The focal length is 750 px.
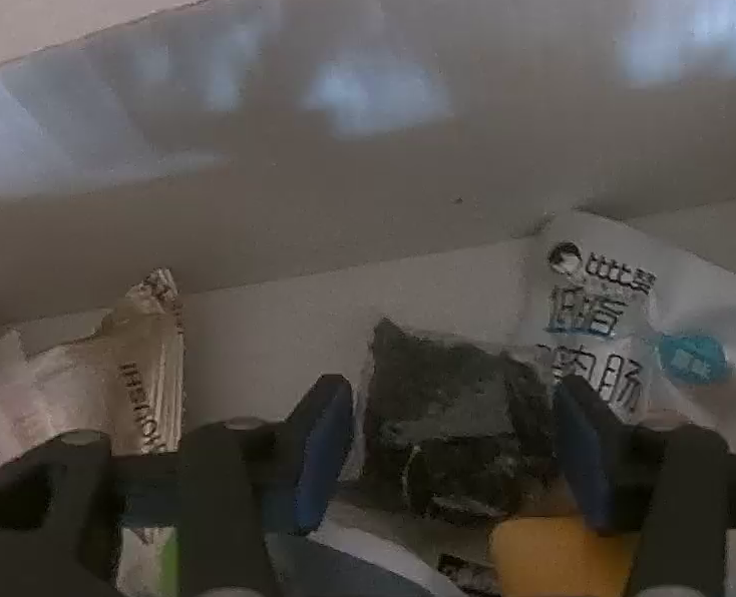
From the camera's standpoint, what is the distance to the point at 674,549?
0.065 metres

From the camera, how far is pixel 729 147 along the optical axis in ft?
0.555

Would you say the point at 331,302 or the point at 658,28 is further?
the point at 331,302

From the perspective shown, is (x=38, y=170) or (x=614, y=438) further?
(x=38, y=170)

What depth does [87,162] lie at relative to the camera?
0.538ft

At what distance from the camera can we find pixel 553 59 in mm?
140

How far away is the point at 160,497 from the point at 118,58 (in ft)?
0.284

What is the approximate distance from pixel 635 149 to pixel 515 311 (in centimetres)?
5.6

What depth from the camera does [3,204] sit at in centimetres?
17.6

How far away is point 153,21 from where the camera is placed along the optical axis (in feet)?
0.420

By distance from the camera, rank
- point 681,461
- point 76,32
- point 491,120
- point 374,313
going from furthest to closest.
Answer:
point 76,32 → point 374,313 → point 491,120 → point 681,461

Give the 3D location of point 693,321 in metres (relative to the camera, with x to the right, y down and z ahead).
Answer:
(0.079, 0.007, 0.171)

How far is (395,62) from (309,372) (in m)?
0.099

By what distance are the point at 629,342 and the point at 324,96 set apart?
0.304 feet

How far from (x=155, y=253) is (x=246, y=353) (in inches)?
1.54

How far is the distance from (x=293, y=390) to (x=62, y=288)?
0.258 feet

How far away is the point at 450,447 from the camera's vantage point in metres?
0.135

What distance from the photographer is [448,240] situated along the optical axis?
0.679 ft

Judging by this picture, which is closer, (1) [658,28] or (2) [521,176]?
(1) [658,28]

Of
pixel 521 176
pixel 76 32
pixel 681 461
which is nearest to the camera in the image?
pixel 681 461

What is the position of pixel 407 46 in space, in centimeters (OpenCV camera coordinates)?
(0.7, -4.8, 13.7)

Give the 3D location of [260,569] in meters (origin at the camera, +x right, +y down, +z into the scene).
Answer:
(-0.010, 0.025, 0.067)

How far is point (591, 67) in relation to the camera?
0.468ft
